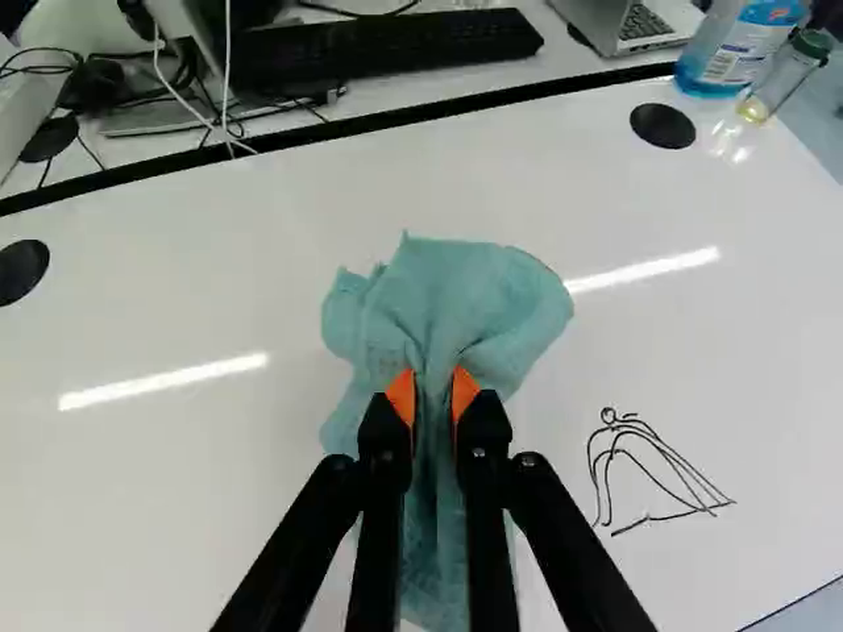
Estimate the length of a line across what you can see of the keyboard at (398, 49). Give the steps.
Actual size ~ 42.6 cm
Edges: (233, 67), (538, 34)
Size in the image = sqrt((538 - 233)**2 + (67 - 34)**2) = 307 px
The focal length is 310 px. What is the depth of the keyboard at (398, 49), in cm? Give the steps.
Distance = focal length * actual size / size in the image = 310 * 42.6 / 307 = 43.0 cm
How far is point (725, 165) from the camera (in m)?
0.402
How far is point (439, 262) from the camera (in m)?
0.184
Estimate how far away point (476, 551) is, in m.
0.093
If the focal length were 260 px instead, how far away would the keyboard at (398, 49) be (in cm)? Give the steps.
Distance = focal length * actual size / size in the image = 260 * 42.6 / 307 = 36.1 cm
